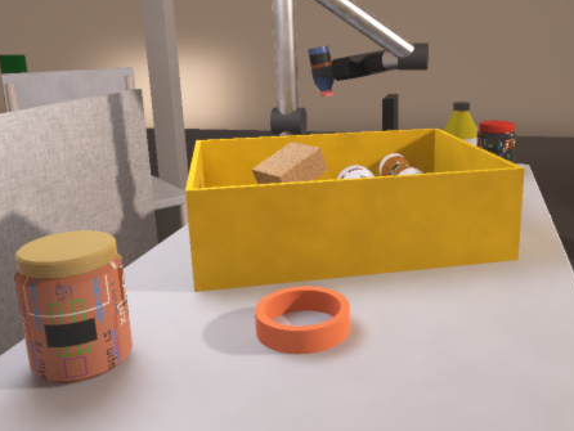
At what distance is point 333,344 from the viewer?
0.549m

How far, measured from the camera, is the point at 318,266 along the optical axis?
2.260 feet

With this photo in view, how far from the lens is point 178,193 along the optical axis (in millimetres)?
1944

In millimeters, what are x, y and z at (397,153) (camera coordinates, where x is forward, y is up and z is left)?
(962, 104, -186)

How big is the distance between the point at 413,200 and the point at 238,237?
0.208 m

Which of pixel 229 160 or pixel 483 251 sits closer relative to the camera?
pixel 483 251

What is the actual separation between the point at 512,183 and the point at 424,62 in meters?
0.561

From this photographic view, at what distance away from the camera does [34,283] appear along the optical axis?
49.4cm

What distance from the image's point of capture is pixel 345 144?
0.948 meters

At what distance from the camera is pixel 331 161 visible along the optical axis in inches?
37.57

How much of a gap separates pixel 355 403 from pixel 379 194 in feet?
0.889

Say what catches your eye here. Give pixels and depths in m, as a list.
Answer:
- bottle [319,62]: 1.395 m
- box [291,165]: 0.732 m
- jar [72,305]: 0.497 m

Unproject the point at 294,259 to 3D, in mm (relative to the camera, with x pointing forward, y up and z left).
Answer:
(682, -50, -9)

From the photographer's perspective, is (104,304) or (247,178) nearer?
(104,304)

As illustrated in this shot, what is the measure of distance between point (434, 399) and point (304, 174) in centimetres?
35.4

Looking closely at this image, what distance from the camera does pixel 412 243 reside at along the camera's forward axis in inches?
27.29

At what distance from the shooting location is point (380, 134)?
37.35 inches
